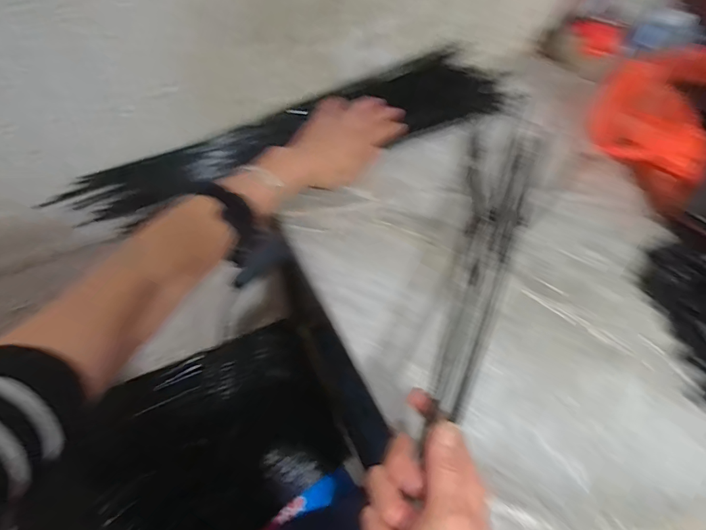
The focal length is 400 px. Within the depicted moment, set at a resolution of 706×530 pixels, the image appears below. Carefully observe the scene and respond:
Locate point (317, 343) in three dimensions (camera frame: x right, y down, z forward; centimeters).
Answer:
(-8.9, 20.0, 102.5)

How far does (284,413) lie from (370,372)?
27.12 inches

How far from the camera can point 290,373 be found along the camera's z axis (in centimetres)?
101.3

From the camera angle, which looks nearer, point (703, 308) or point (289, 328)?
point (703, 308)

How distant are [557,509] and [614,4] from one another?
67.1 cm

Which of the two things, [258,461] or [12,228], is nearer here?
[12,228]

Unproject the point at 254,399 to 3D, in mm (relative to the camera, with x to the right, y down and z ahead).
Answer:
(-241, 329, 989)

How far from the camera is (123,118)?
47.6cm

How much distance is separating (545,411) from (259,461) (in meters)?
0.788

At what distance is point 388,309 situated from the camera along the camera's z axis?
42.3 cm

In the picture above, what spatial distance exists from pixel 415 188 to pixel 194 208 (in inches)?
10.76

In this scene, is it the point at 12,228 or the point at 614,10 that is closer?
the point at 12,228

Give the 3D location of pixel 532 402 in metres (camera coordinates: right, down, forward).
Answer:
(0.169, 0.129, 0.380)

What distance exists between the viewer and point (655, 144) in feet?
1.613

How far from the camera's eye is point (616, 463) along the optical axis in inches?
14.25

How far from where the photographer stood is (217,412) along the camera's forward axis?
96.0cm

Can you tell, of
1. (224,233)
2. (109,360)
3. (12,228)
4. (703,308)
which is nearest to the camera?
(109,360)

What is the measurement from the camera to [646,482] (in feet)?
1.169

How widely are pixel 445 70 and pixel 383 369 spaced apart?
1.495ft

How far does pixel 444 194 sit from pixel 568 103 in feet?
1.073

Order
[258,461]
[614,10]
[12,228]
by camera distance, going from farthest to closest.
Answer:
1. [258,461]
2. [614,10]
3. [12,228]

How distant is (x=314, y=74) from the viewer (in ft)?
1.743

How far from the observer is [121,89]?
443mm
